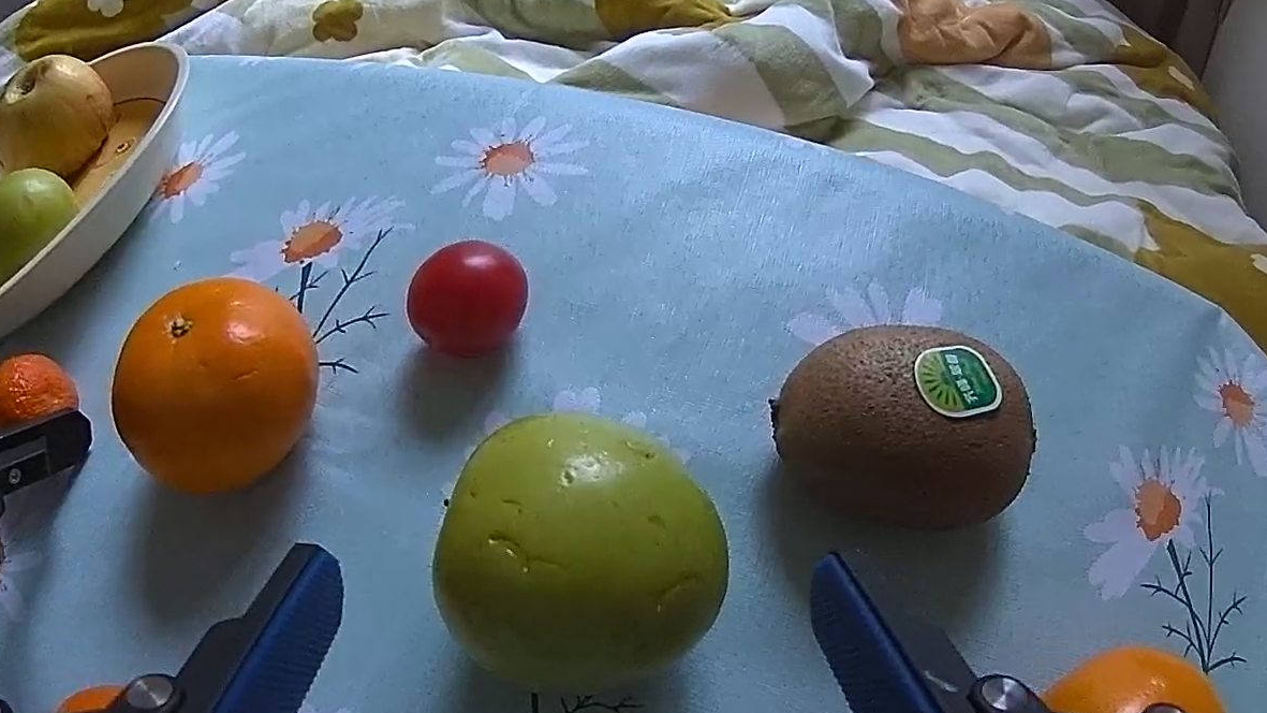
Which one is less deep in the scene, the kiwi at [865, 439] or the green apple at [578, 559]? The green apple.
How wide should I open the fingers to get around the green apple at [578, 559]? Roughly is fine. Around 0.05 m across.
